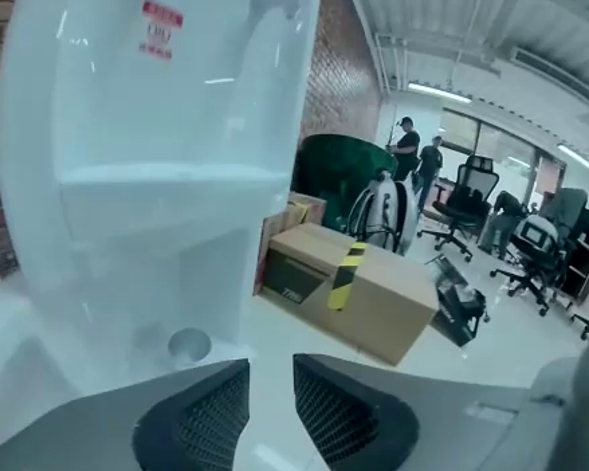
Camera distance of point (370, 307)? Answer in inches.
approximately 20.4 in
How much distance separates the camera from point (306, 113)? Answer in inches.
approximately 55.7 in
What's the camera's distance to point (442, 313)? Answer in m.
approximately 0.693 m
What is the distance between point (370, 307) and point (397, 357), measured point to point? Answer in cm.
approximately 17.7 cm
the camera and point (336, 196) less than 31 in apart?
no
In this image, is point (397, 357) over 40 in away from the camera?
no
